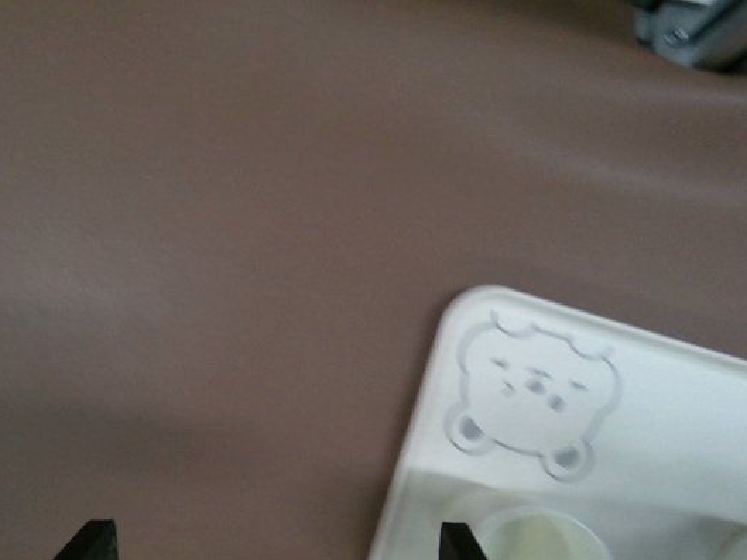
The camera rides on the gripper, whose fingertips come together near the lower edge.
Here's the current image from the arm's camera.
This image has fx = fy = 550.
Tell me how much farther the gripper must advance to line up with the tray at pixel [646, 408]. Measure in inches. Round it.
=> 7
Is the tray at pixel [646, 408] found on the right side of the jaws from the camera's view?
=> Yes.
